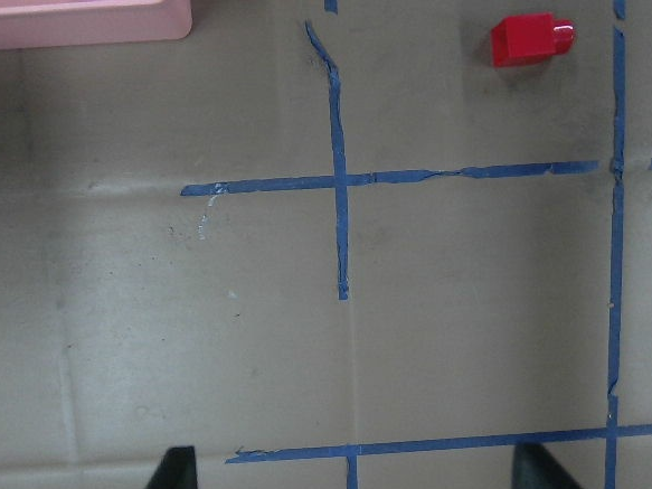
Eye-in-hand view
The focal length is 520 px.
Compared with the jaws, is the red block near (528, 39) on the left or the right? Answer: right
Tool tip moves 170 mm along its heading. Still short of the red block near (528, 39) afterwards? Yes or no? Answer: yes
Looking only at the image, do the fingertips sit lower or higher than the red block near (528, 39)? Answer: lower
